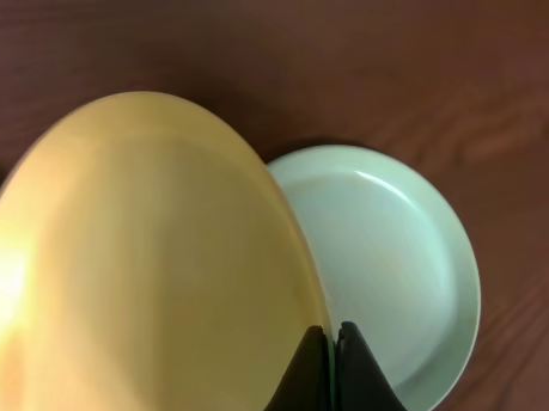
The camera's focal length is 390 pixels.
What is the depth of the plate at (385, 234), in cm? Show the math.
Physical size ≈ 19.0 cm
Opposite edges: (345, 146), (444, 396)
Size in pixels = √((444 − 345)² + (396 − 146)²) = 269 px
Depth = focal length × physical size / size in pixels = 390 × 19.0 / 269 = 27.5 cm
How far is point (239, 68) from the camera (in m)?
0.31
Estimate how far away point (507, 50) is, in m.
0.41
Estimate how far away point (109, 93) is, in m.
0.27
